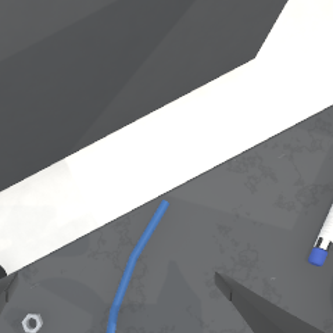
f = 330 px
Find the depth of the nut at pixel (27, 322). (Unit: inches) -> Approximately 8.6 inches.
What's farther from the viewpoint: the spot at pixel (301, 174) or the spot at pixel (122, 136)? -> The spot at pixel (122, 136).
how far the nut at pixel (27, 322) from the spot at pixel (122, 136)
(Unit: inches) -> Approximately 33.4 inches.
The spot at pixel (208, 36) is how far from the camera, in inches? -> Approximately 34.5 inches.
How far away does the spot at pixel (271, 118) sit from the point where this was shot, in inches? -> Approximately 43.5 inches.
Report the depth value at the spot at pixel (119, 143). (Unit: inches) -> Approximately 40.7 inches.
